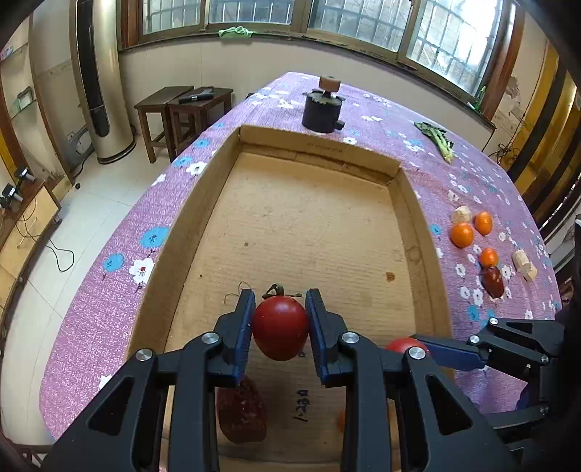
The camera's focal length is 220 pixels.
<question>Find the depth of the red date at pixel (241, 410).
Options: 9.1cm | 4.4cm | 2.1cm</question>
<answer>9.1cm</answer>
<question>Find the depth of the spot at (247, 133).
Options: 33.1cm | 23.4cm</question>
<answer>23.4cm</answer>
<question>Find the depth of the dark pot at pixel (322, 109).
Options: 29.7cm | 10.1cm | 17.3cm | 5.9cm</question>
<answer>29.7cm</answer>
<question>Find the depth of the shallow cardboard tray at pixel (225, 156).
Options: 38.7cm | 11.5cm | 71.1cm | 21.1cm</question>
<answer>21.1cm</answer>
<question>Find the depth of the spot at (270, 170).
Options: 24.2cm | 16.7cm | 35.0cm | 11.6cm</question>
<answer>24.2cm</answer>
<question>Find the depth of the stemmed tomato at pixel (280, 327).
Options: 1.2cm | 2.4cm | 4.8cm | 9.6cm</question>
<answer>9.6cm</answer>
